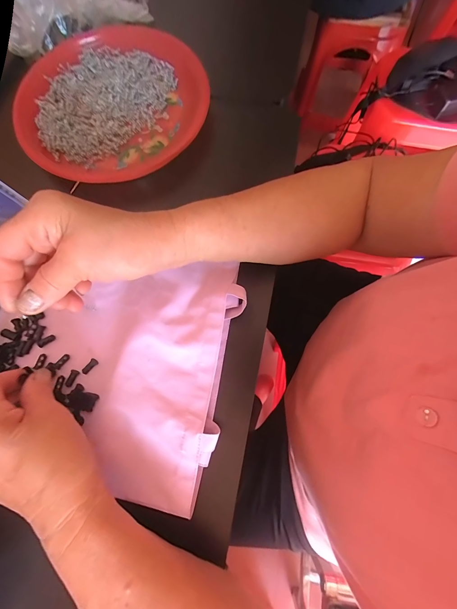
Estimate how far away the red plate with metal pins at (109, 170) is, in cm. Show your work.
Opposite edges: (13, 104), (210, 104)
Physical size ≈ 24.9 cm
Size in pixels = 210 - 13 = 197 px
Focal length ≈ 280 px
Depth = focal length * physical size / size in pixels = 280 * 24.9 / 197 = 35.4 cm
